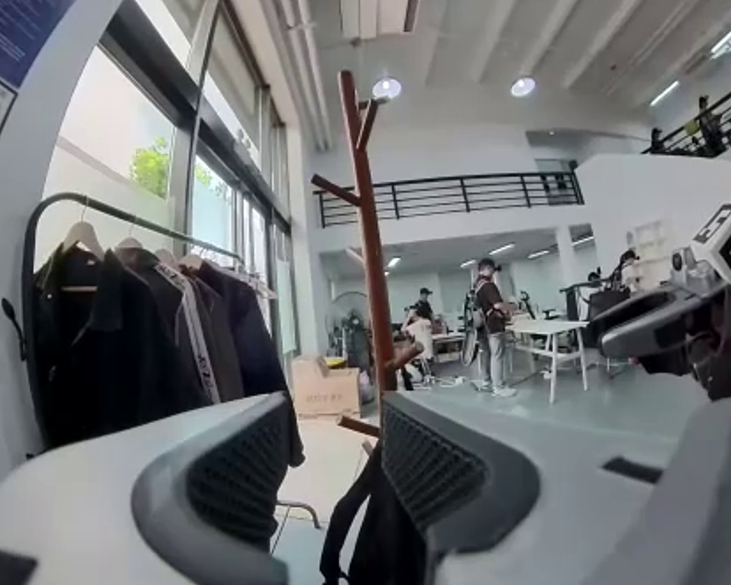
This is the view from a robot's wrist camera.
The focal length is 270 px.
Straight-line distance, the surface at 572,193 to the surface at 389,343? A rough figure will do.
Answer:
The direct distance between the surface at 572,193 and the surface at 389,343 works out to 692 centimetres.
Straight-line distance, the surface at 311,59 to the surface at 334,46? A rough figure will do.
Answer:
The direct distance between the surface at 311,59 and the surface at 334,46 works out to 93 centimetres.
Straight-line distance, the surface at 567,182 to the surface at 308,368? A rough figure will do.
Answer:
The direct distance between the surface at 567,182 and the surface at 308,368 works out to 643 centimetres.
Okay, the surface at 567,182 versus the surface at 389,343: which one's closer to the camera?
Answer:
Of the surface at 389,343 and the surface at 567,182, the one nearer the lens is the surface at 389,343.
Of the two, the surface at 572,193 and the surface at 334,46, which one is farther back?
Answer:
Given the surface at 572,193 and the surface at 334,46, the farther one from the lens is the surface at 572,193.
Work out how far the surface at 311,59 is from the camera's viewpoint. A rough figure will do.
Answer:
As far as I can tell, the surface at 311,59 is 287 centimetres from the camera.
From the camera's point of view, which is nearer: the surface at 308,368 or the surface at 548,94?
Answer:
The surface at 308,368 and the surface at 548,94 differ in depth, and the closer of them is the surface at 308,368.
